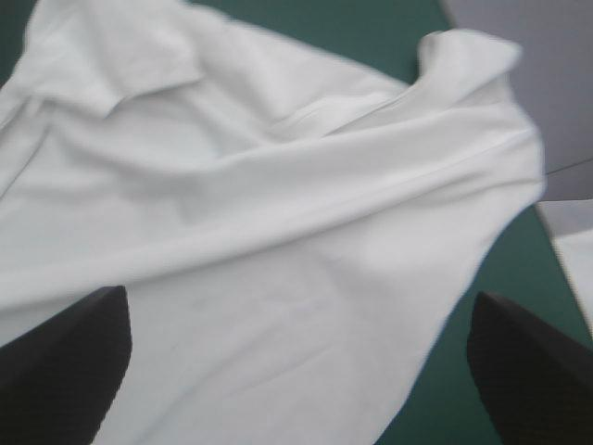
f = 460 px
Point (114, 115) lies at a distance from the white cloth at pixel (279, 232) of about 16 centimeters.
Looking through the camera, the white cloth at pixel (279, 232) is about 35 centimeters away.
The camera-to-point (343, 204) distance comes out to 36 centimeters.
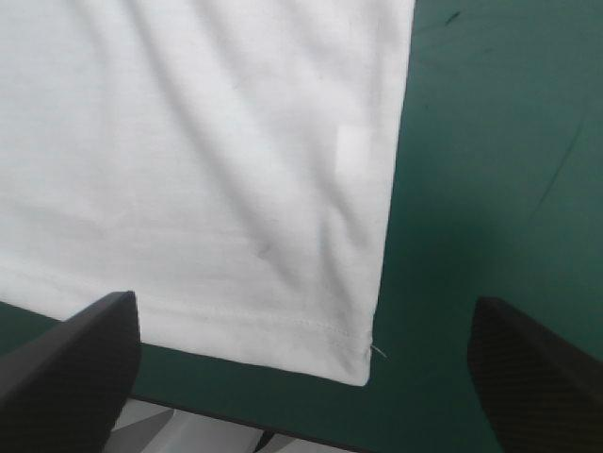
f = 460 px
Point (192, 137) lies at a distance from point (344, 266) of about 8 centimeters.
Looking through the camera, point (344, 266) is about 19 centimeters away.
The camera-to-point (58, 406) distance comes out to 9 centimeters.
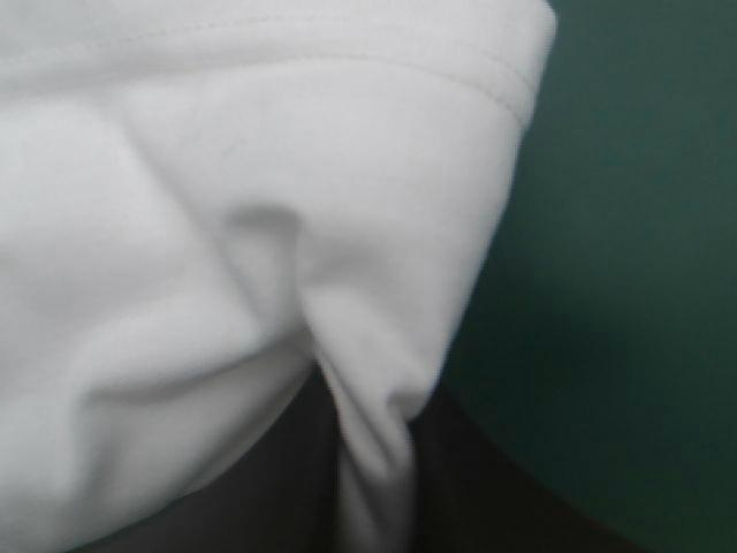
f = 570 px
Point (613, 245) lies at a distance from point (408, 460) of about 8 centimeters.
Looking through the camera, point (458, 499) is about 7 centimeters away.
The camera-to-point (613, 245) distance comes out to 14 centimeters.
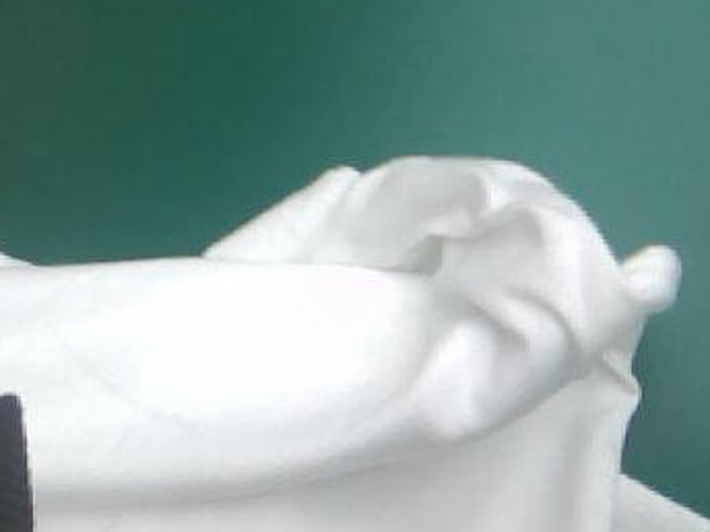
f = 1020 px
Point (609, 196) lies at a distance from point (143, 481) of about 12 centimeters.
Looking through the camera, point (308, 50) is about 25 centimeters away.
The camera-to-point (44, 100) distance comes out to 26 centimeters.
